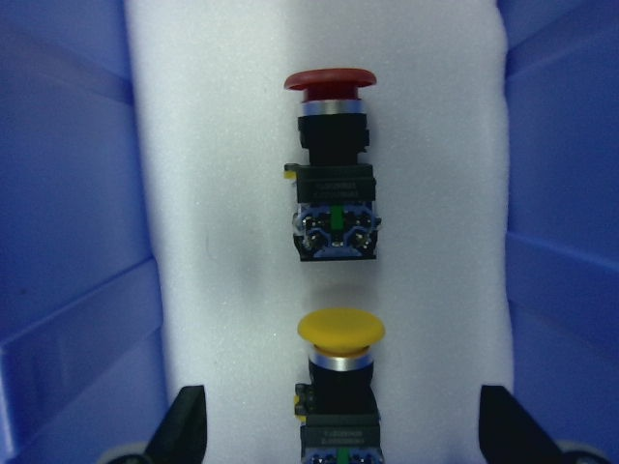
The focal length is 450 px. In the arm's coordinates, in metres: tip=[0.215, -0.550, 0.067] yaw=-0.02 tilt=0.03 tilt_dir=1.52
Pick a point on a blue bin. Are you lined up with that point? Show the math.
Blue bin: at (80, 304)
Spot straight below the gripper: (341, 362)
Error right in the image ≈ -0.090 m
Error up in the image ≈ 0.036 m
Image right, in the arm's axes = (cos(yaw), sin(yaw)) = (cos(-0.02), sin(-0.02)) = (1.000, -0.020)
Image up, in the arm's axes = (-sin(yaw), cos(yaw)) = (0.020, 1.000)
Move = error right × image right + error up × image up = -0.090 × (1.000, -0.020) + 0.036 × (0.020, 1.000) = (-0.089, 0.038) m
New position = tip + move = (0.215, -0.550) + (-0.089, 0.038) = (0.126, -0.512) m
Length of the move = √((-0.089)² + 0.038²) = 0.097 m
Lined up (within 0.02 m)? 0.097 ≥ 0.02, so no
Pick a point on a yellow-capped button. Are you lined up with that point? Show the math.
Yellow-capped button: at (340, 331)
Spot straight below the gripper: (341, 362)
Error right in the image ≈ 0.001 m
Error up in the image ≈ 0.012 m
Image right, in the arm's axes = (cos(yaw), sin(yaw)) = (cos(-0.02), sin(-0.02)) = (1.000, -0.020)
Image up, in the arm's axes = (-sin(yaw), cos(yaw)) = (0.020, 1.000)
Move = error right × image right + error up × image up = 0.001 × (1.000, -0.020) + 0.012 × (0.020, 1.000) = (0.001, 0.012) m
New position = tip + move = (0.215, -0.550) + (0.001, 0.012) = (0.216, -0.538) m
Length of the move = √(0.001² + 0.012²) = 0.012 m
Lined up (within 0.02 m)? 0.012 < 0.02, so yes
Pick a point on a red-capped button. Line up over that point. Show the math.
Red-capped button: at (336, 82)
Spot straight below the gripper: (341, 362)
Error right in the image ≈ -0.001 m
Error up in the image ≈ 0.115 m
Image right, in the arm's axes = (cos(yaw), sin(yaw)) = (cos(-0.02), sin(-0.02)) = (1.000, -0.020)
Image up, in the arm's axes = (-sin(yaw), cos(yaw)) = (0.020, 1.000)
Move = error right × image right + error up × image up = -0.001 × (1.000, -0.020) + 0.115 × (0.020, 1.000) = (0.001, 0.115) m
New position = tip + move = (0.215, -0.550) + (0.001, 0.115) = (0.216, -0.435) m
Length of the move = √(0.001² + 0.115²) = 0.115 m
Lined up already (within 0.02 m)? 0.115 ≥ 0.02, so no
